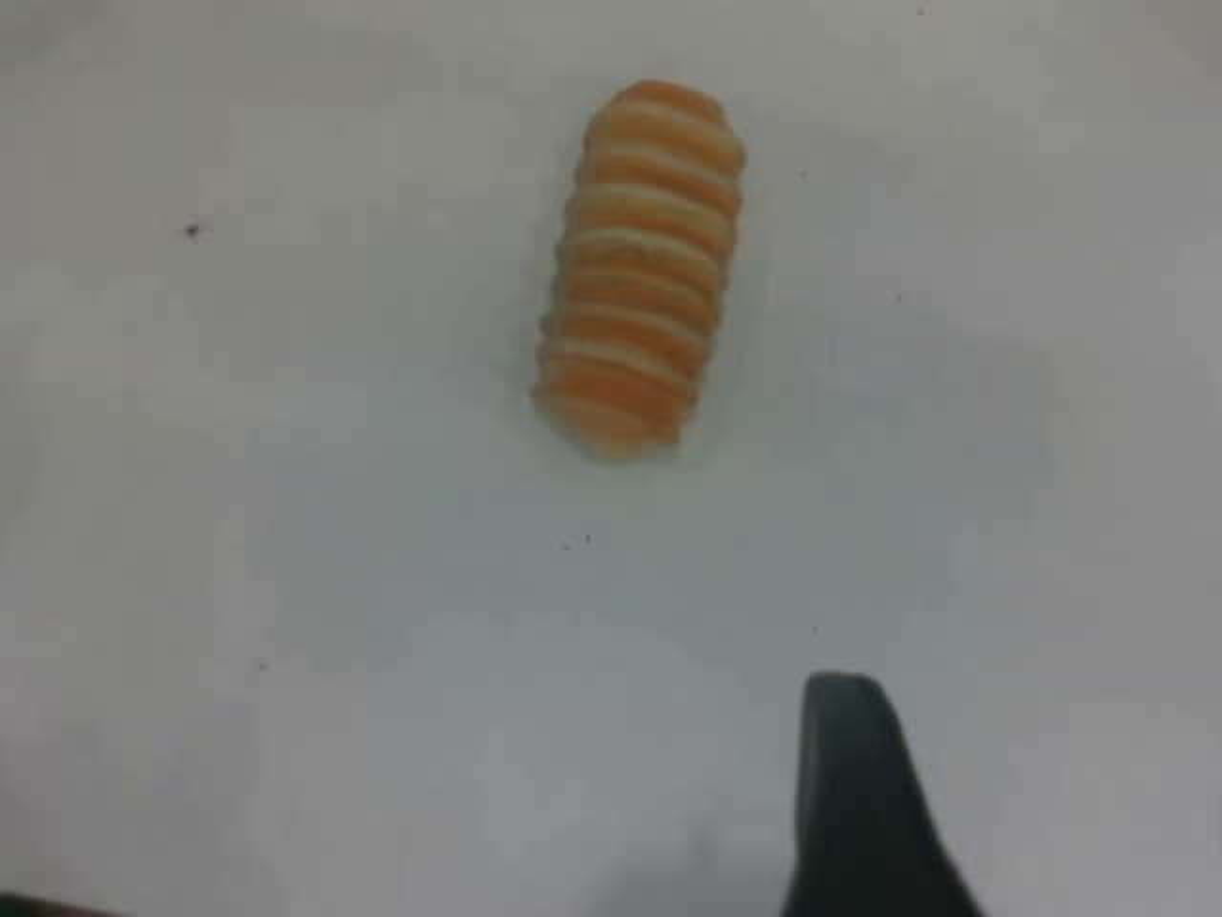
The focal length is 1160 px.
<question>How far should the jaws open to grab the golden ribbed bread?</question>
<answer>Roughly 6.1 cm</answer>
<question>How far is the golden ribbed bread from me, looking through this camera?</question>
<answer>Roughly 40.9 cm</answer>
